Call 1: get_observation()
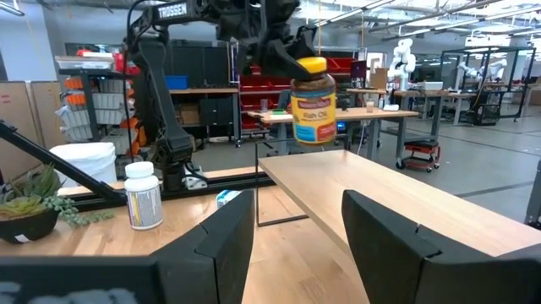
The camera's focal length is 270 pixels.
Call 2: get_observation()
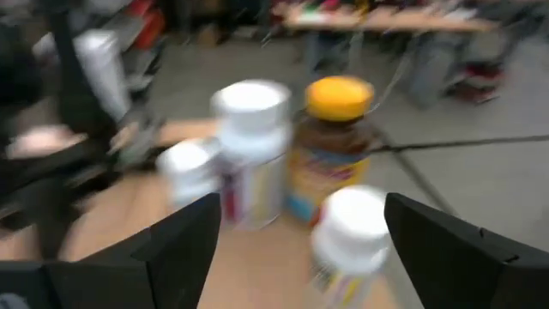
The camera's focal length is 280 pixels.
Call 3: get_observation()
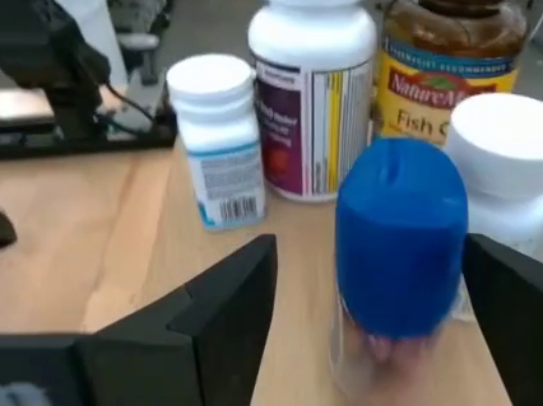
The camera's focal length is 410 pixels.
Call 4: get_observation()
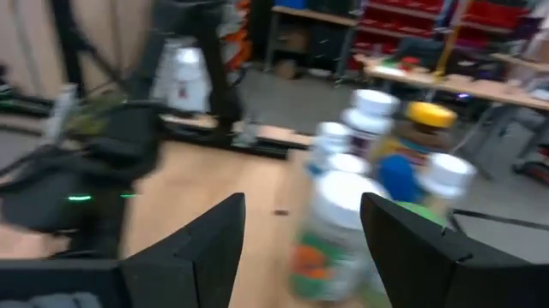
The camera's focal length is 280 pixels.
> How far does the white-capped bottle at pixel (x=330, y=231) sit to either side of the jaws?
3.1 cm to the right
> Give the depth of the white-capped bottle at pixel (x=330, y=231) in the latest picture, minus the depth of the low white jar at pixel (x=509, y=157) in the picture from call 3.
7.5 cm
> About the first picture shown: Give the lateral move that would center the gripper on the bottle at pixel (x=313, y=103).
5.5 cm to the right
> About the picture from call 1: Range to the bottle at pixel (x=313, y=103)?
44.0 cm
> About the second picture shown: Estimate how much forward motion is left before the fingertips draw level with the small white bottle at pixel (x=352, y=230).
4.4 cm
